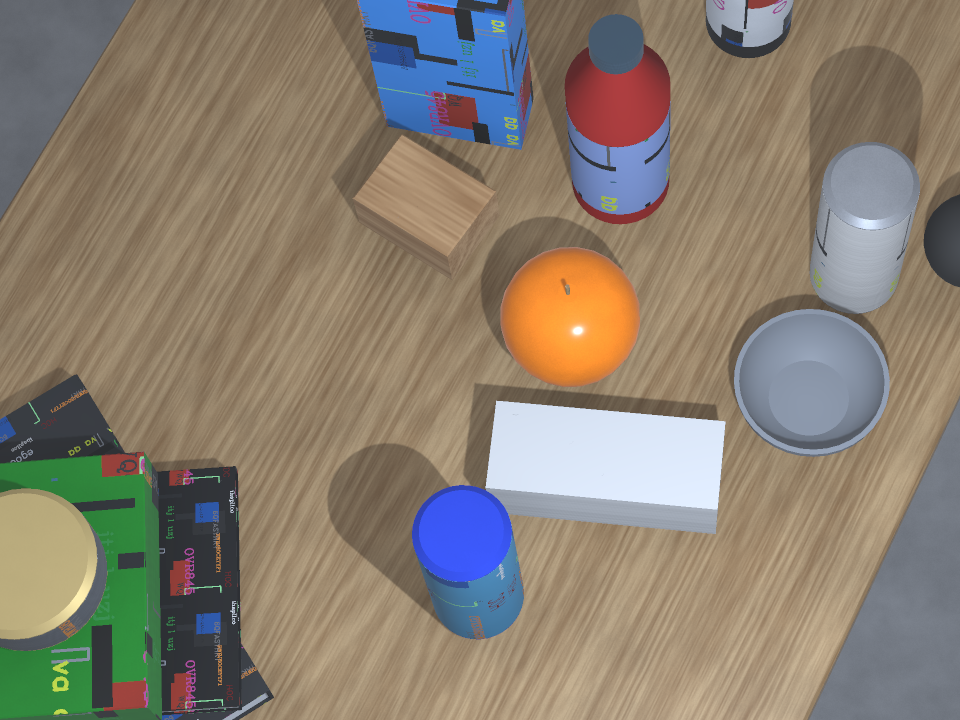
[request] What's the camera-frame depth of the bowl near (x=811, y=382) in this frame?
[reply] About 1.45 metres
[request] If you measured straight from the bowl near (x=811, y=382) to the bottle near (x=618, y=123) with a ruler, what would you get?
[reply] About 0.20 metres
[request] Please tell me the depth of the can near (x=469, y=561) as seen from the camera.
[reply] About 1.29 metres
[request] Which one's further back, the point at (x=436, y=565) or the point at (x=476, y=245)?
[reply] The point at (x=476, y=245)
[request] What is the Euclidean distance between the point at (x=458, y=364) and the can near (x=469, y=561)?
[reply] About 0.21 metres
